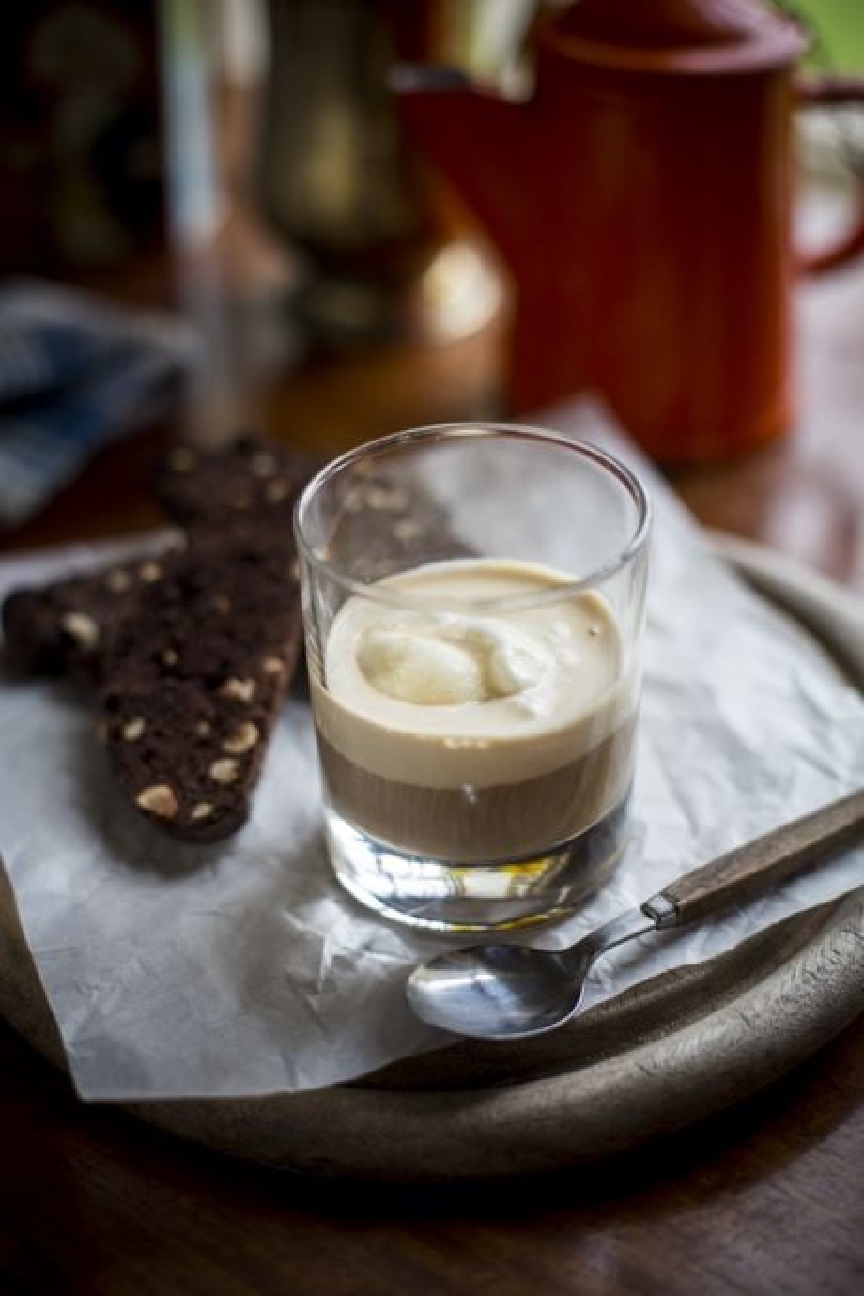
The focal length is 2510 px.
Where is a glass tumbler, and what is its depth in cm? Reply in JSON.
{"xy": [476, 669], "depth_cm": 46.9}
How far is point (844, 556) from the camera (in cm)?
63.9
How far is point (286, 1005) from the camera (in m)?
0.466
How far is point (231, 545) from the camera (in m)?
0.568
